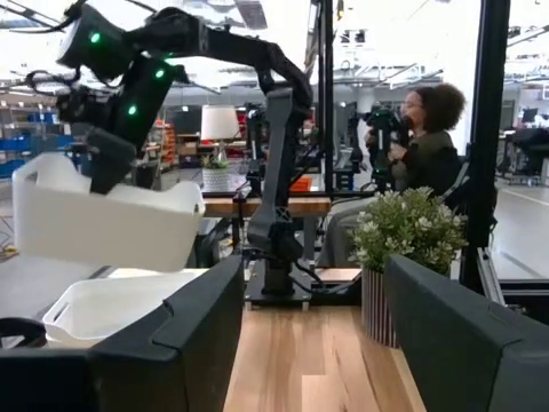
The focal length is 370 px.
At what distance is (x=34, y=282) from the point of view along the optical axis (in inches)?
110.43

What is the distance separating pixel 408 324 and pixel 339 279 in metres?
0.686

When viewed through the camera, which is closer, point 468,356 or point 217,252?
point 468,356

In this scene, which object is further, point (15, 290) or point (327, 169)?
point (15, 290)

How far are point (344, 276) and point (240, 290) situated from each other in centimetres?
71.3

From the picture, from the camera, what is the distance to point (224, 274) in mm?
90

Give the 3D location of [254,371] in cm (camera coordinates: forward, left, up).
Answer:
(52.3, 2.8, -23.5)

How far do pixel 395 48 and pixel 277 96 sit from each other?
4.595m

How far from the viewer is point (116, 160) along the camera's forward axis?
45.1 cm

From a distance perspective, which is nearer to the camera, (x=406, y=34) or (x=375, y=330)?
(x=375, y=330)

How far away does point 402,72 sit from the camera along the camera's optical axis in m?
4.668

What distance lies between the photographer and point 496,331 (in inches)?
2.40

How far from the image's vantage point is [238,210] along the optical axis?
5.642 feet

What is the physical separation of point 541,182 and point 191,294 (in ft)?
20.727

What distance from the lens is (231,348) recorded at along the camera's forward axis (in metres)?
0.087

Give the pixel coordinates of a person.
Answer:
[428, 126]

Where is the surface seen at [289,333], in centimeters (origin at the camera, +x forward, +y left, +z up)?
(61.7, -2.6, -21.4)

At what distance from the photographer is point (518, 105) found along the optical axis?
15.576 feet
